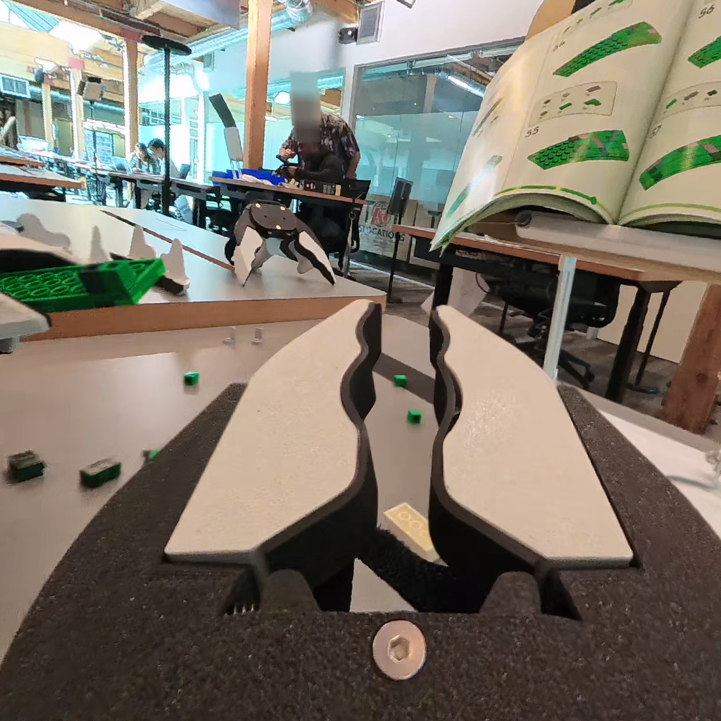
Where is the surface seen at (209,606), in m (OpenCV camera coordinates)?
(-0.019, 0.031, 0.060)

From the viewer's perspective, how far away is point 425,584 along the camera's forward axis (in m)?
0.20

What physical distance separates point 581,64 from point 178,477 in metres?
0.35

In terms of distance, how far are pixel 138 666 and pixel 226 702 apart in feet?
0.04

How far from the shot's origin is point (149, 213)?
141.0 cm

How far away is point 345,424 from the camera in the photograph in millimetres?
85

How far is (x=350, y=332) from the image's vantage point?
0.11 m

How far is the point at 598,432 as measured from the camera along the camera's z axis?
8.0 centimetres

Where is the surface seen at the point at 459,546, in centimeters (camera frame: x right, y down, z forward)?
(1.6, 3.0, 7.1)

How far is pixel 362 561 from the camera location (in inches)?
8.48

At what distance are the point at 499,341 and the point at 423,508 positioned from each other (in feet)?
0.58

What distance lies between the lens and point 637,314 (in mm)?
1660

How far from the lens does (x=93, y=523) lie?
72 millimetres

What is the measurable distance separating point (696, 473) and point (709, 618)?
328mm

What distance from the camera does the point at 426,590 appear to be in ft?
0.66

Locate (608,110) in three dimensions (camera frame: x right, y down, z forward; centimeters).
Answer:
(15.8, -15.9, 26.1)
